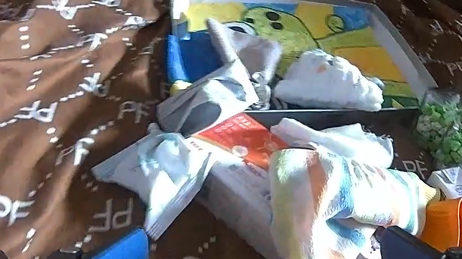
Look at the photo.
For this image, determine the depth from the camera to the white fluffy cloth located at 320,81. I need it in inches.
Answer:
16.0 inches.
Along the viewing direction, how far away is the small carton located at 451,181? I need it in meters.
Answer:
I'd estimate 0.327 meters.
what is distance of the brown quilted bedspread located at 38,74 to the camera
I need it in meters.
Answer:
Estimated at 0.281 meters.
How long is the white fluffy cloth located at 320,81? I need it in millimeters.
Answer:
It's about 112 millimeters long.
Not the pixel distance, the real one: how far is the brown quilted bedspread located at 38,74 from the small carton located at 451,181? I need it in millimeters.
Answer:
410 millimeters or so.
